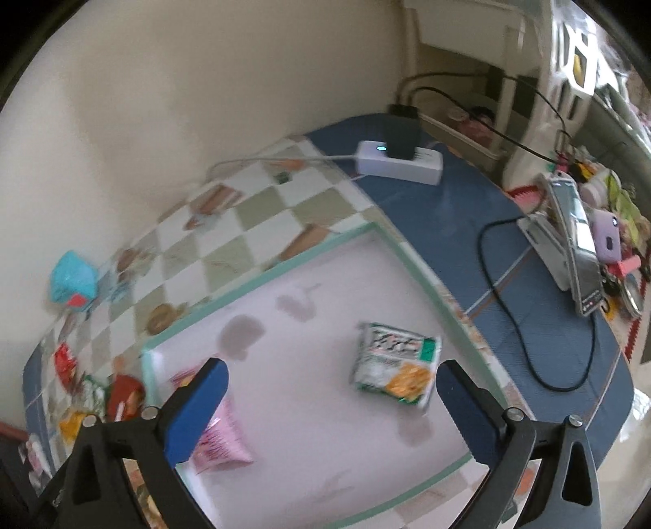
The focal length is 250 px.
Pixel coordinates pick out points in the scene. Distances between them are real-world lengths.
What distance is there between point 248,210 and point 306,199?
3.23 inches

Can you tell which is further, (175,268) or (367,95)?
(367,95)

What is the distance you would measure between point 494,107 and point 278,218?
0.65m

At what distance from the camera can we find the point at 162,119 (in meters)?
0.24

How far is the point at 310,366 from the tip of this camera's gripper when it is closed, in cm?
9.2

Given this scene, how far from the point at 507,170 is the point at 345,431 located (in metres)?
0.38

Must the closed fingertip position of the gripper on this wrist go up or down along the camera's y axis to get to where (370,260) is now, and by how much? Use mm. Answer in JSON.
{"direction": "up", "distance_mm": 64}

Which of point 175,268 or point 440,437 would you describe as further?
point 175,268

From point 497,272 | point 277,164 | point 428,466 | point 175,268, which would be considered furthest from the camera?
point 277,164

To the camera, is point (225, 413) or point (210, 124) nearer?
point (225, 413)

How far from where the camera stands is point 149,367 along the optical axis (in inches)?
8.30

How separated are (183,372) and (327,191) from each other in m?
0.27

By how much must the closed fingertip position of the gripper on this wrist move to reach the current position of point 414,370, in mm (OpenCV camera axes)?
(62, 26, 44)

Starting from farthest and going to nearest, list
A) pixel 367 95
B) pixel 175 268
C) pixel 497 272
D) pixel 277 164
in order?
pixel 367 95 > pixel 277 164 > pixel 175 268 > pixel 497 272

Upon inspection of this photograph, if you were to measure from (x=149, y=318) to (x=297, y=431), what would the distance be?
235 millimetres

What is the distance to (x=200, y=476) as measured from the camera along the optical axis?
17.1 cm

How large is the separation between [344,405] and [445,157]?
365mm

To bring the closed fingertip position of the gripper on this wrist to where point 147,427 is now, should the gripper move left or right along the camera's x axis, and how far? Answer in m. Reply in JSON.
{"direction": "left", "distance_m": 0.058}

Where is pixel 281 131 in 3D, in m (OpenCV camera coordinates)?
(-0.084, -0.270, 0.369)

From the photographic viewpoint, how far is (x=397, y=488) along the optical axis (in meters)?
0.15

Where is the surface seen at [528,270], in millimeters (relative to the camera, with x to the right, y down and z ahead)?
(231, -19, 223)

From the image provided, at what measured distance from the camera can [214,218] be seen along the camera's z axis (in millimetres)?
322

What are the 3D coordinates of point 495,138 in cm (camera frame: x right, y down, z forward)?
(26.8, -24.0, 28.5)

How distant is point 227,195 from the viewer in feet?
1.10

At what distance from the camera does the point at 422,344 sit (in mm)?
181

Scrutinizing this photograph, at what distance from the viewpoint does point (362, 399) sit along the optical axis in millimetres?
194

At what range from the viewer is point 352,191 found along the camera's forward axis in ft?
0.99
